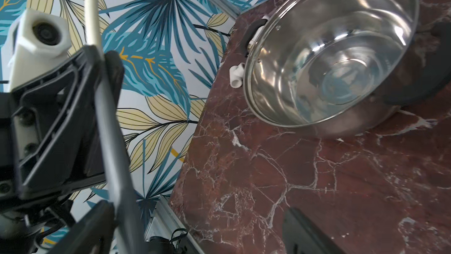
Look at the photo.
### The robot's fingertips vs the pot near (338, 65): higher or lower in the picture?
Lower

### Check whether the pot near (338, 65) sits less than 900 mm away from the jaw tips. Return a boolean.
True

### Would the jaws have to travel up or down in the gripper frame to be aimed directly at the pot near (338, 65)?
Down

